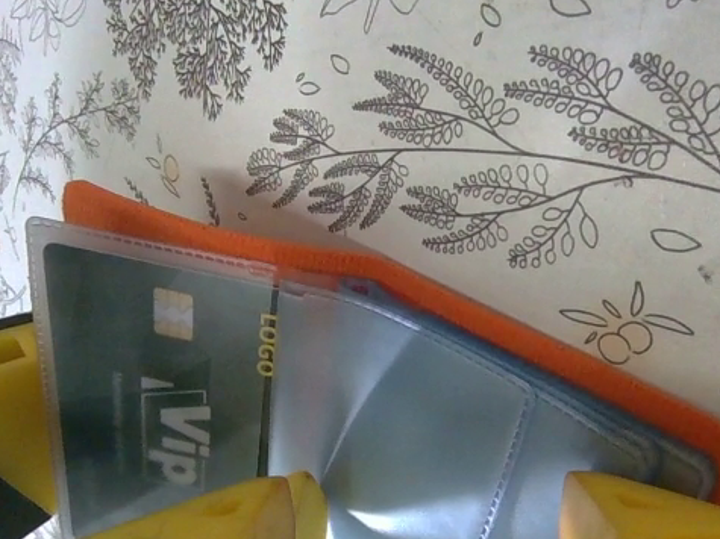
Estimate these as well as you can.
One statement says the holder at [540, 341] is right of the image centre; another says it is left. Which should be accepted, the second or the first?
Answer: the first
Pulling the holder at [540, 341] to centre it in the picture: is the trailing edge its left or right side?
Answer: right
